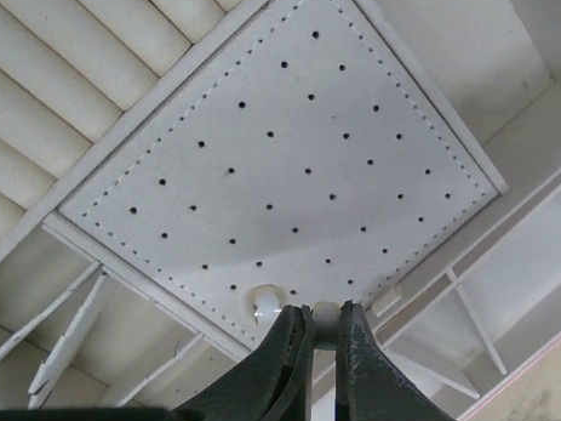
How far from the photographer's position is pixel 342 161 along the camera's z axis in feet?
0.534

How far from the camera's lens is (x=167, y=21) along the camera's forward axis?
5.92 inches

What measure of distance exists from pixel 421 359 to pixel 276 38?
19.2cm

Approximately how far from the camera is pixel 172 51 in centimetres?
15.0

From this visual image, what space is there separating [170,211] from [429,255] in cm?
8.8

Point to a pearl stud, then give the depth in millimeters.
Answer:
[325, 311], 133 millimeters

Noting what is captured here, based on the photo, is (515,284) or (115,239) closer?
(115,239)

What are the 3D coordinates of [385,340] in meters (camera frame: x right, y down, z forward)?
(0.051, 0.063, 0.246)

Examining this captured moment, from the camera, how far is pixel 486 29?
0.184m

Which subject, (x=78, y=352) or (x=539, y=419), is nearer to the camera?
(x=78, y=352)

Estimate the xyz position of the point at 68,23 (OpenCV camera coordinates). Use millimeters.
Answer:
(-54, -48, 145)

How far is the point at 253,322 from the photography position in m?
0.180

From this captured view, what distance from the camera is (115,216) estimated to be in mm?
160

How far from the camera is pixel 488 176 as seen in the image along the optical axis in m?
0.169

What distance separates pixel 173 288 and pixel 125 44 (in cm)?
7.3

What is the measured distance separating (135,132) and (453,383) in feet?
0.699

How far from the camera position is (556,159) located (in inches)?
6.49

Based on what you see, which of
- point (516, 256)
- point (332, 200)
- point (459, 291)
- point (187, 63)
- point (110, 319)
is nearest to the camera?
point (187, 63)
